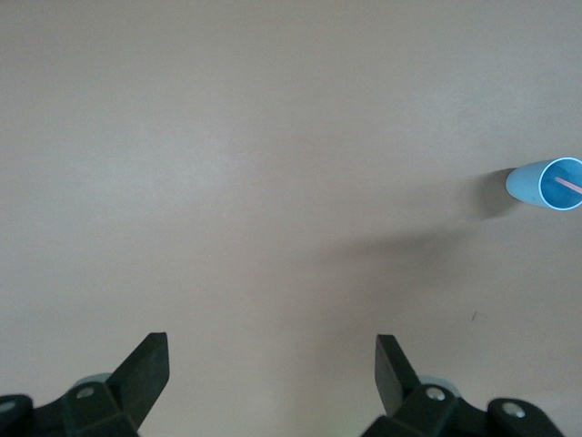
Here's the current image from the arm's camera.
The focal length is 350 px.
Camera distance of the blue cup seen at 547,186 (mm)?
approximately 580 mm
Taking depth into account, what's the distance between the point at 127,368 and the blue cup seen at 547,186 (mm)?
approximately 672 mm
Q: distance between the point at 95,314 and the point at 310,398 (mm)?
approximately 431 mm
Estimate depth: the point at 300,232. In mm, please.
approximately 625 mm
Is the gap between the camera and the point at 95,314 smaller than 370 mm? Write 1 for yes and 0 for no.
0
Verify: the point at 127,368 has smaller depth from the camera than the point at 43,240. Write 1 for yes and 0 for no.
1
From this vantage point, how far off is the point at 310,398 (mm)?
approximately 666 mm
